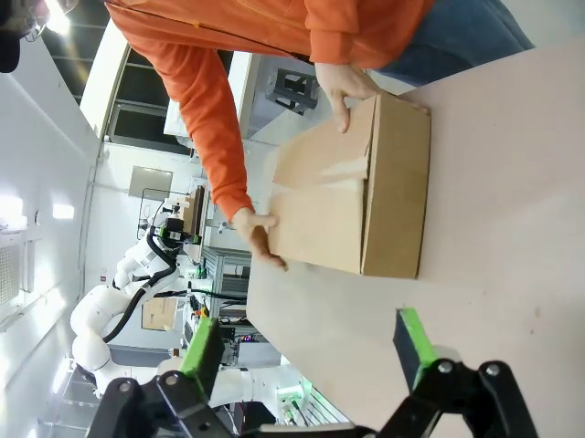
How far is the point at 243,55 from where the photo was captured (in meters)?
1.880

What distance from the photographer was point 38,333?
112.34 inches

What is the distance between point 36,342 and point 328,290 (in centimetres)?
385.3

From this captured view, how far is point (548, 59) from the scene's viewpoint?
0.895 ft

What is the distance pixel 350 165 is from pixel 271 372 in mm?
767

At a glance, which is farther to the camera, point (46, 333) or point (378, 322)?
point (46, 333)

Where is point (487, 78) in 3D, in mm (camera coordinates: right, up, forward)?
(253, 197, 360)

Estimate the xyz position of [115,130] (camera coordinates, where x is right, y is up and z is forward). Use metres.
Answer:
(-2.982, 1.578, 4.742)

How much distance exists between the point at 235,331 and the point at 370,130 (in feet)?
7.818

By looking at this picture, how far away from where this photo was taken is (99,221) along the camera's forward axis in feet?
15.595

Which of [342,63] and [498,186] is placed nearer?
[498,186]

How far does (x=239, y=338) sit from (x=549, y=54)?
8.592 feet

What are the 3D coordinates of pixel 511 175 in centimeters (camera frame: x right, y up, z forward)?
(24.9, 5.9, 32.8)

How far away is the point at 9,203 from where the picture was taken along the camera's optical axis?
82.66 inches

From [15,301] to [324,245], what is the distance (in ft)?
11.020

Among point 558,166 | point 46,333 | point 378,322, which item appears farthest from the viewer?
point 46,333

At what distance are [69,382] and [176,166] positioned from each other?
388.9 cm

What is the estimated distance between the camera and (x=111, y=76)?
13.450 ft

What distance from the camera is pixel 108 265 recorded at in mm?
4867

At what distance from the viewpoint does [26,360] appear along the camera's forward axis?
247.4 cm

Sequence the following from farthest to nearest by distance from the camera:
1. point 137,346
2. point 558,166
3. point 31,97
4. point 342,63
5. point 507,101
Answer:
point 137,346, point 31,97, point 342,63, point 507,101, point 558,166

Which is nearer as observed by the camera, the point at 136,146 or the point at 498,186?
the point at 498,186

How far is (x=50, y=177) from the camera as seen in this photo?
2.948 metres
